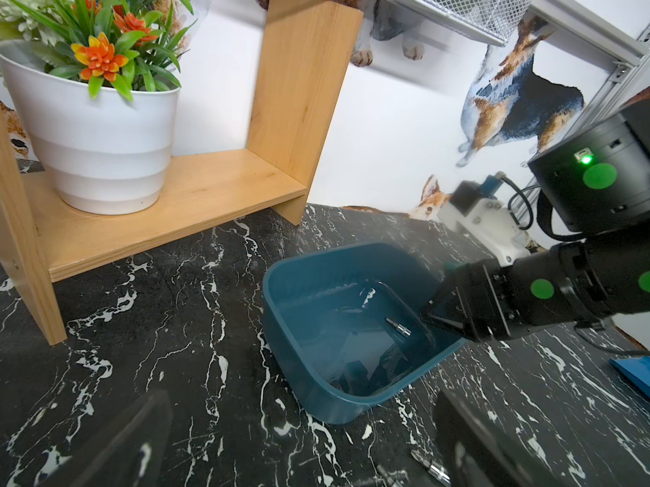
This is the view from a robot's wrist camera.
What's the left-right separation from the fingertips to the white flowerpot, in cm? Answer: left 16
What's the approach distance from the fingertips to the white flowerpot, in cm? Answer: 17
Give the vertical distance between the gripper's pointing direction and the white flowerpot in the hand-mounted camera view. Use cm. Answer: up 6
